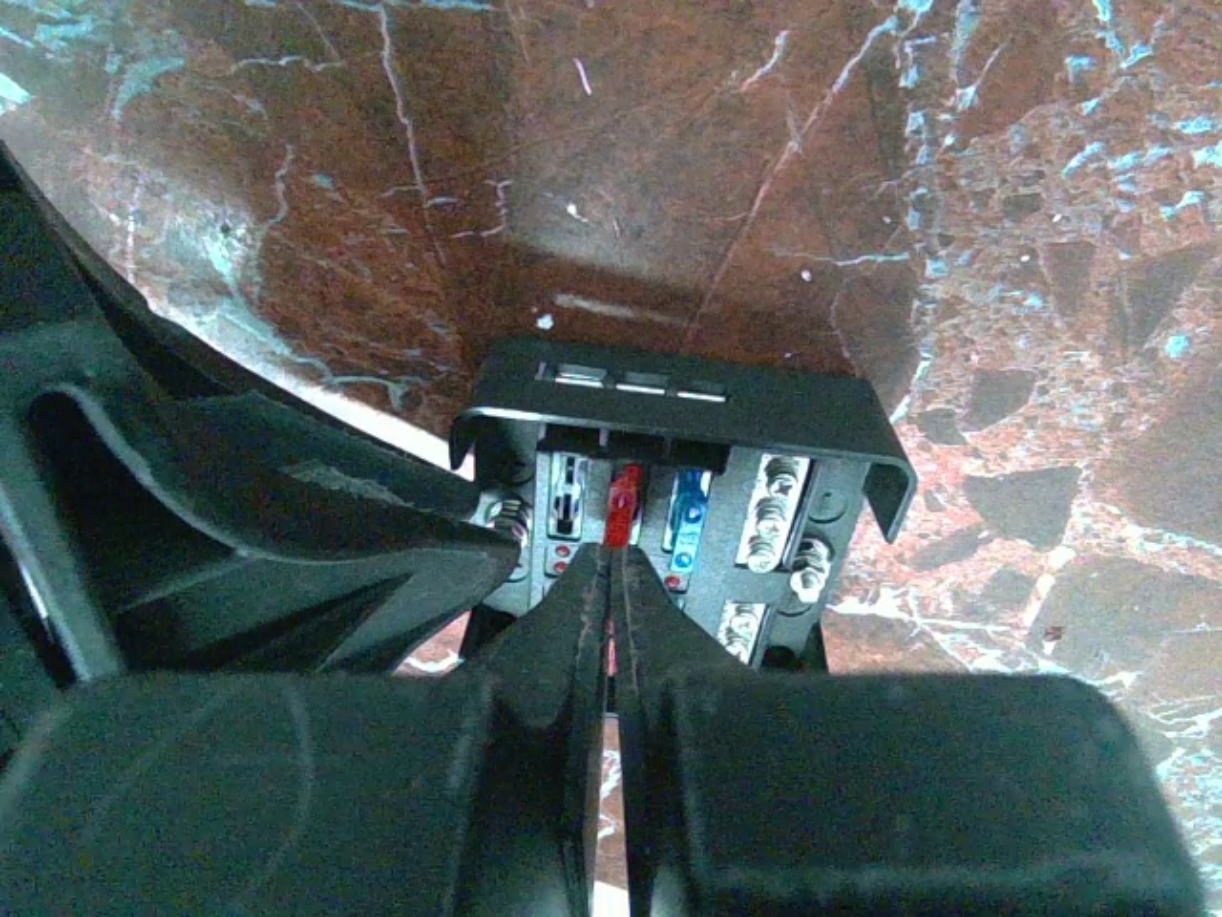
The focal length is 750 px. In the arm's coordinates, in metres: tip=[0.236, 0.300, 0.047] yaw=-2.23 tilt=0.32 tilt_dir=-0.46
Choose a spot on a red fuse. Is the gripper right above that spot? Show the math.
Red fuse: pixel (625, 488)
Going straight down, the gripper lands at: (592, 524)
Gap right in the picture ≈ 0.008 m
Gap up in the picture ≈ 0.011 m
Picture right, in the arm's axes = (cos(yaw), sin(yaw)) = (cos(-2.23), sin(-2.23)) = (-0.612, -0.790)
Picture up, in the arm's axes = (-sin(yaw), cos(yaw)) = (0.790, -0.612)
Move = gap right · picture right + gap up · picture up = 0.008 · (-0.612, -0.790) + 0.011 · (0.790, -0.612) = (0.004, -0.013) m
New position = tip + move = (0.236, 0.300) + (0.004, -0.013) = (0.240, 0.287) m
Distance to move = √(0.004² + (-0.013)²) = 0.014 m
Lined up (within 0.02 m)? 0.014 < 0.02, so yes
